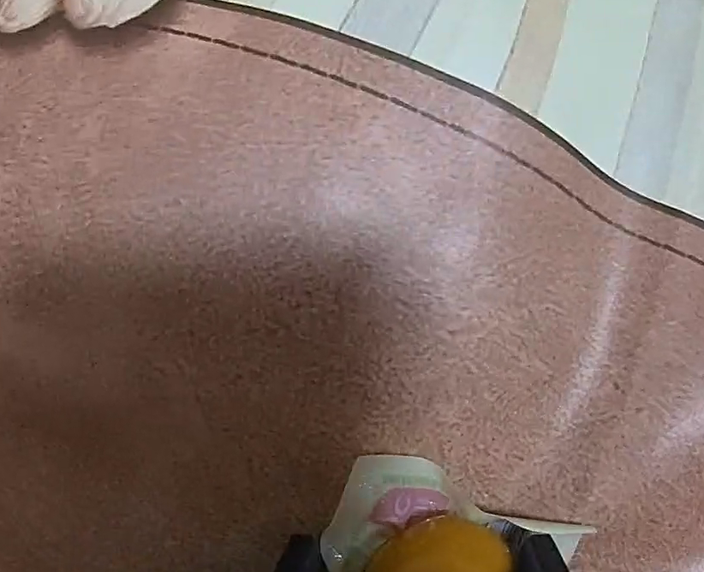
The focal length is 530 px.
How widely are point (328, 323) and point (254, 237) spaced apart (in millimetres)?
25

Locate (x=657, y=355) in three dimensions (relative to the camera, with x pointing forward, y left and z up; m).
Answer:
(0.114, -0.075, -0.014)

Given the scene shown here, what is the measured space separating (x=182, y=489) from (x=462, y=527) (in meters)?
0.061

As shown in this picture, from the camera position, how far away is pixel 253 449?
107mm

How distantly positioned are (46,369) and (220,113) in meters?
0.072

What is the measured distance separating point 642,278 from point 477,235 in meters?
0.044

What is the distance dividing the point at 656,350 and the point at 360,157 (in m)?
0.085

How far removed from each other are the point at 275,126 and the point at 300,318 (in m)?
0.047

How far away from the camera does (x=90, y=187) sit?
12.0 centimetres

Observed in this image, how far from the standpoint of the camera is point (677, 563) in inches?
4.09

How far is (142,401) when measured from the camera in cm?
10.8

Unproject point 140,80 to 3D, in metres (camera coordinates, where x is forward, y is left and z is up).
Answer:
(0.125, 0.056, 0.057)

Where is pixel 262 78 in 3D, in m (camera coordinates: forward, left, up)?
(0.124, 0.023, 0.053)

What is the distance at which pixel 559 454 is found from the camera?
10.9 cm

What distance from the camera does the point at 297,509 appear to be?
106 millimetres

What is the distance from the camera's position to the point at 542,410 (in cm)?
11.1

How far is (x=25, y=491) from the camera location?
0.104 m

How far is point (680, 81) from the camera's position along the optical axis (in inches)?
4.88
